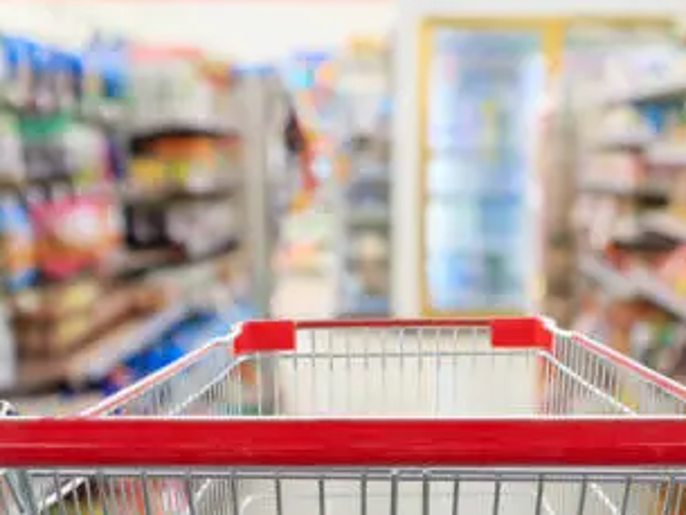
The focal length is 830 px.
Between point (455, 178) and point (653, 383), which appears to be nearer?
point (653, 383)

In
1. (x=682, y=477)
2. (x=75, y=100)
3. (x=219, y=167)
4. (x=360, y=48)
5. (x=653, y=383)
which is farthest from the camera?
(x=360, y=48)

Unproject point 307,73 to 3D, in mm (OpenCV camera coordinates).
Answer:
(-437, -2273, 10052)

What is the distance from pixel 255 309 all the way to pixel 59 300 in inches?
118

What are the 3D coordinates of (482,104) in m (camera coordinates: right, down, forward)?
(1.16, -1.27, 6.69)

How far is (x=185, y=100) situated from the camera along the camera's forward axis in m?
4.79

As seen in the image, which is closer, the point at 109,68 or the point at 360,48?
the point at 109,68

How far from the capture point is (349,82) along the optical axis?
6621 mm

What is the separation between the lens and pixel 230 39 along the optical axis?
416 inches

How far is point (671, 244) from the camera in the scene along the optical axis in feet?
14.6

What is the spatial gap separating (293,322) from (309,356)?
6 centimetres

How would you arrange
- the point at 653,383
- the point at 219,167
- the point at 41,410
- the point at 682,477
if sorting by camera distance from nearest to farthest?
the point at 682,477, the point at 653,383, the point at 41,410, the point at 219,167

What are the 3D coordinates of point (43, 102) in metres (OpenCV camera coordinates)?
(-1.17, -0.61, 3.30)

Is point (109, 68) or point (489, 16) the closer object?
point (109, 68)

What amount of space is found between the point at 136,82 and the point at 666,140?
2879mm

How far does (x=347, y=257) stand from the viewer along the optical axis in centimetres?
676

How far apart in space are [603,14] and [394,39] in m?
1.62

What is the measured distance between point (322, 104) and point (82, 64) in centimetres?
616

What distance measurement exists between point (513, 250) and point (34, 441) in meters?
6.28

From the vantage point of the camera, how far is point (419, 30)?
6.14 m

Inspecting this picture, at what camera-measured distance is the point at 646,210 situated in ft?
15.3

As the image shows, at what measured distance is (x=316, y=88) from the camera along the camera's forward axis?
9.88 meters

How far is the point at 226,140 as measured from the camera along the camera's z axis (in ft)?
18.6
